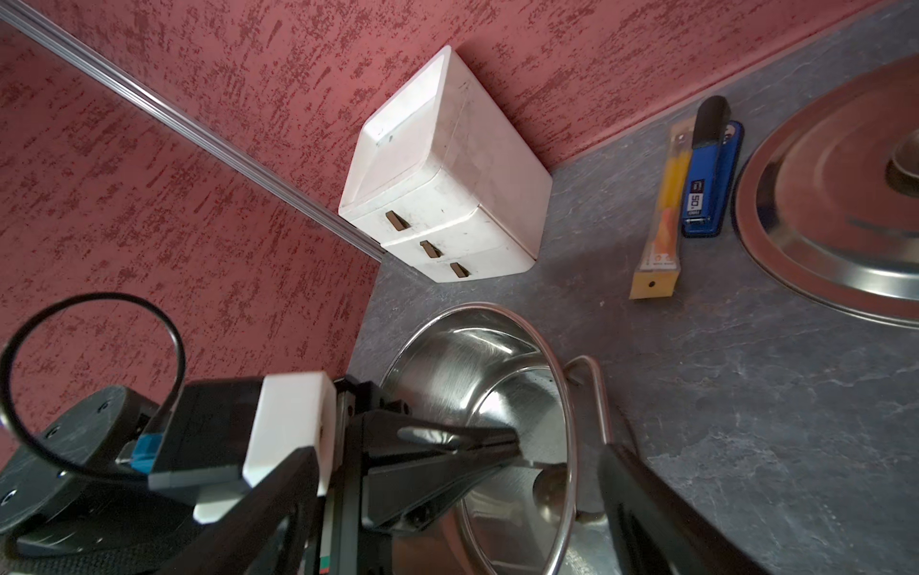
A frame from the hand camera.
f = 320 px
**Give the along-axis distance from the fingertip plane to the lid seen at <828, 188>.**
~246 millimetres

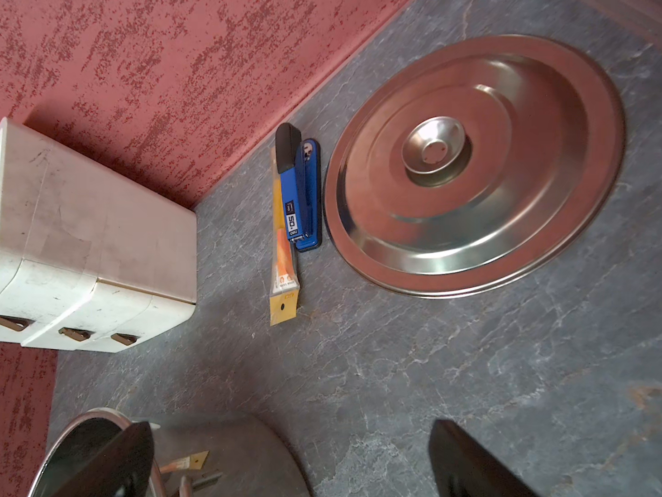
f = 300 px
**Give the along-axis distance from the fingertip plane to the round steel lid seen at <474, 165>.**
~227 millimetres

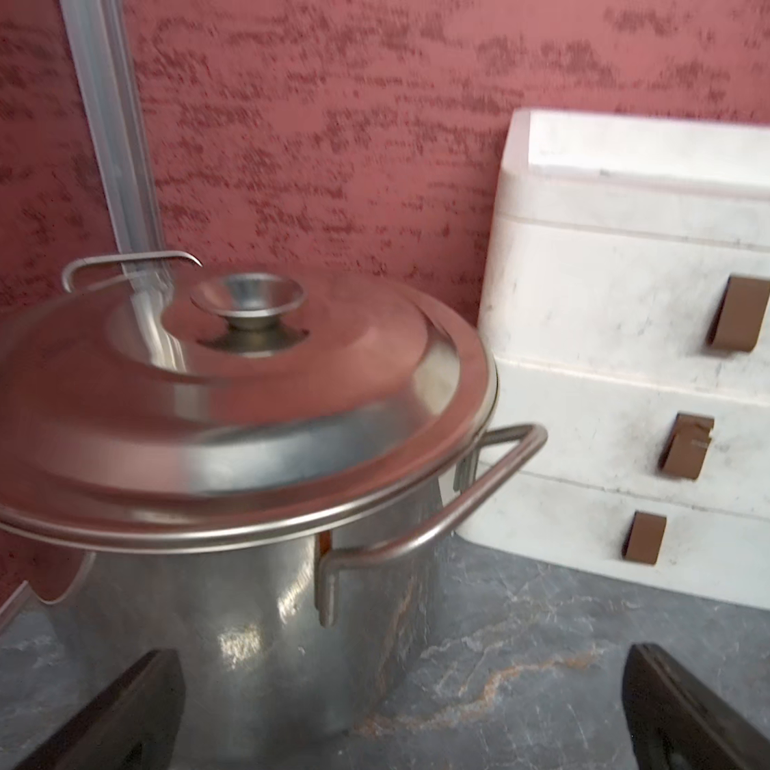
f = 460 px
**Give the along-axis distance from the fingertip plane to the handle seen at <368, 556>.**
~53 millimetres

